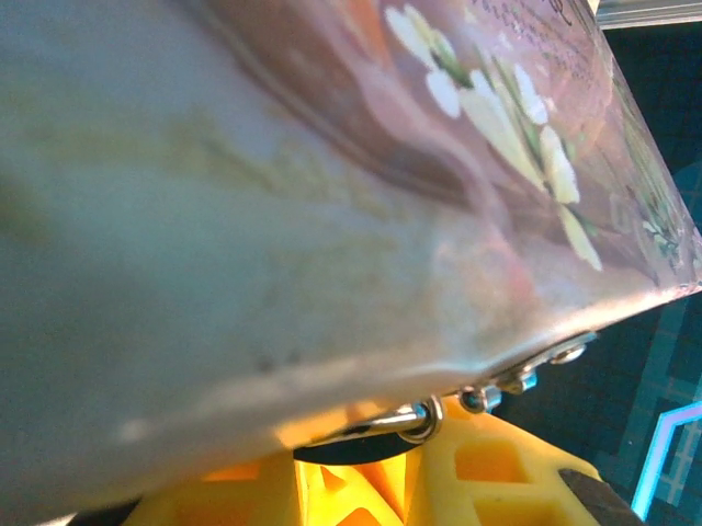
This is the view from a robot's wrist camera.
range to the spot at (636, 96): 61.0 cm
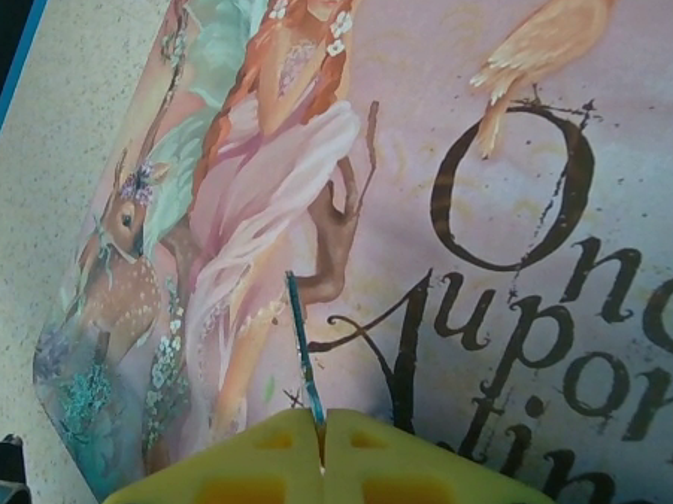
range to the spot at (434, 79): 10.4 cm
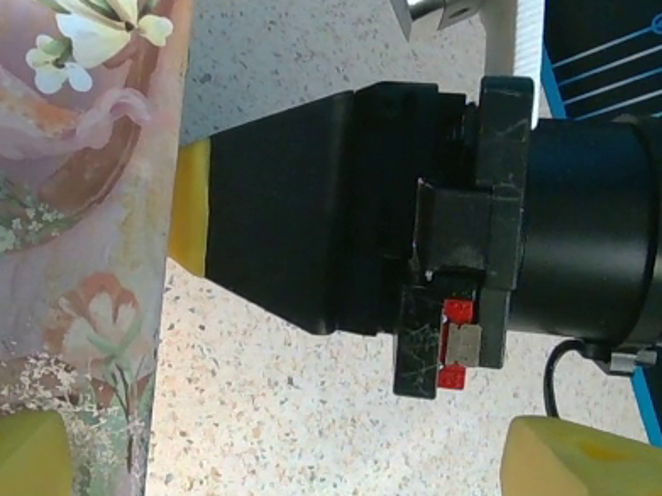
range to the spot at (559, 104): 62.6 cm
